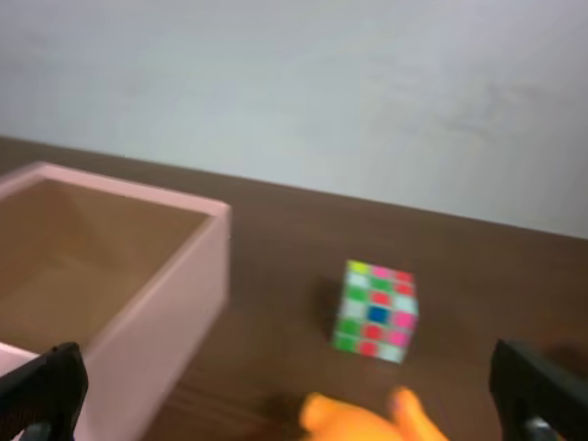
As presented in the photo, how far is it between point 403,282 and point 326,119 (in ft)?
1.045

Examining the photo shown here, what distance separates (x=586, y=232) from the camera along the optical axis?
0.596 meters

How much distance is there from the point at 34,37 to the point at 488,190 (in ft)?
2.404

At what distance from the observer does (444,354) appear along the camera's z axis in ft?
1.164

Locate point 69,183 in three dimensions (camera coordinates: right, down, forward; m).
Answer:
(-0.207, -0.034, 0.355)

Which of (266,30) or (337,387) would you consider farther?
(266,30)

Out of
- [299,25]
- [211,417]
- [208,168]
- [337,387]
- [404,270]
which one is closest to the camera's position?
[211,417]

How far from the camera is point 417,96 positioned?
550 mm

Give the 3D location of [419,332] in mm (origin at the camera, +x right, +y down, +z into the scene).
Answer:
(117, 104, 375)

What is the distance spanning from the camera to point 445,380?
0.329 metres

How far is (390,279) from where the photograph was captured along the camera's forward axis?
0.347 metres

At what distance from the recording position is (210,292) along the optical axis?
0.331 m

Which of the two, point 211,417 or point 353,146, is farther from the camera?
point 353,146

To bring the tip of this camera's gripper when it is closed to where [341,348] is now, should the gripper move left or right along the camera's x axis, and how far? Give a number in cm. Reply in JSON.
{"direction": "right", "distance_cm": 4.4}

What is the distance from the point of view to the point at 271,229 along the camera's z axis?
50.9 centimetres

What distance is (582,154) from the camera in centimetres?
54.7

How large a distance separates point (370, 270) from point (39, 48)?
0.621 m

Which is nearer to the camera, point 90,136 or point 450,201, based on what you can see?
point 450,201

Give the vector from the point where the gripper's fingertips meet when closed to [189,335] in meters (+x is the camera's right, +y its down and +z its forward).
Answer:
(-0.077, 0.053, 0.208)

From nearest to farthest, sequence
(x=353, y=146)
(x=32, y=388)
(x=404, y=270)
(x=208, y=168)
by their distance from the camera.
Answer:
1. (x=32, y=388)
2. (x=404, y=270)
3. (x=353, y=146)
4. (x=208, y=168)

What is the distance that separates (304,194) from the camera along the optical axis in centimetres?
61.8

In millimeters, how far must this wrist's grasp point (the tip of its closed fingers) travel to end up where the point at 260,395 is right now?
221

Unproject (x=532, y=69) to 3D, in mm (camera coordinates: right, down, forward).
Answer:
(301, -192, 510)

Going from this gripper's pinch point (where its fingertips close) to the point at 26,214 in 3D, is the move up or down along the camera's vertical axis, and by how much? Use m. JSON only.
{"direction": "up", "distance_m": 0.039}

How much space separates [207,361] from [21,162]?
500 millimetres

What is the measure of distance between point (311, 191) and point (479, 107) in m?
0.262

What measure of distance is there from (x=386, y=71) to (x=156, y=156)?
387 millimetres
